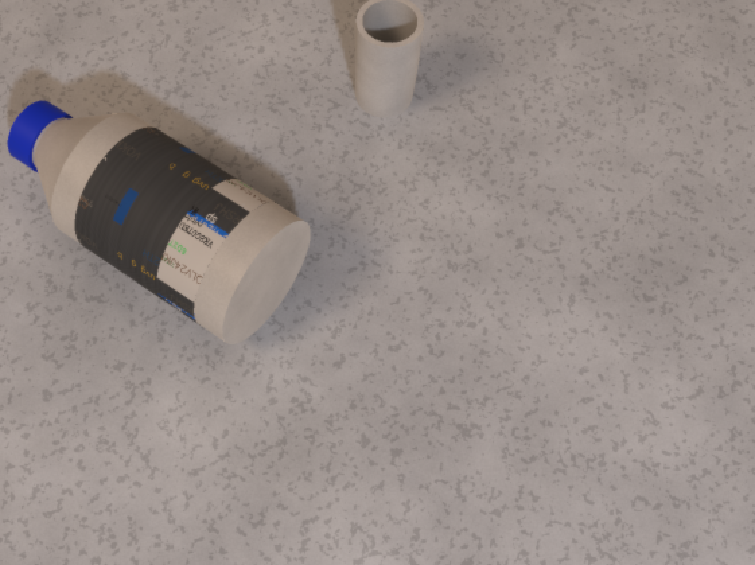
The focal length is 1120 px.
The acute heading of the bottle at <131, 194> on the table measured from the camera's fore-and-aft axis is 60 deg.
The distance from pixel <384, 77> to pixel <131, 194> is 0.138 m.
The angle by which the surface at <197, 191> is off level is 9 deg.
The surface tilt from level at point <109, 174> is 18 deg.
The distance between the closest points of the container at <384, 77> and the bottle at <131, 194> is 0.086 m.
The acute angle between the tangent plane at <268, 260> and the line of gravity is 0 deg.
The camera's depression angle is 61 deg.
